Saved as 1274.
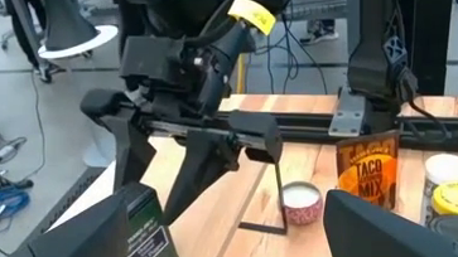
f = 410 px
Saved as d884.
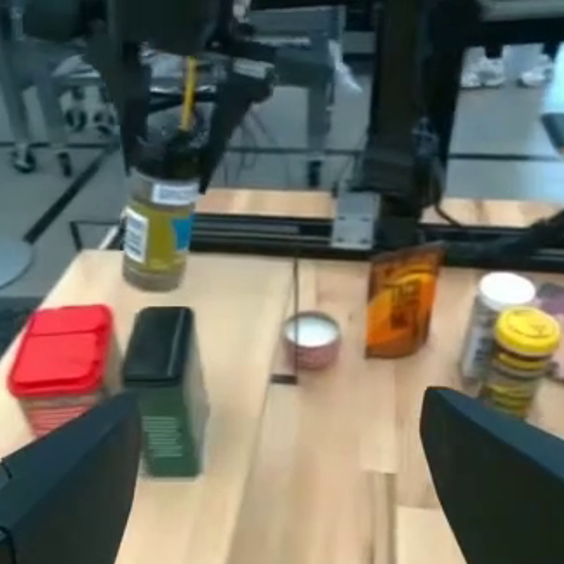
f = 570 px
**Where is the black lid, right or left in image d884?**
left

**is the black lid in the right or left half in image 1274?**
right

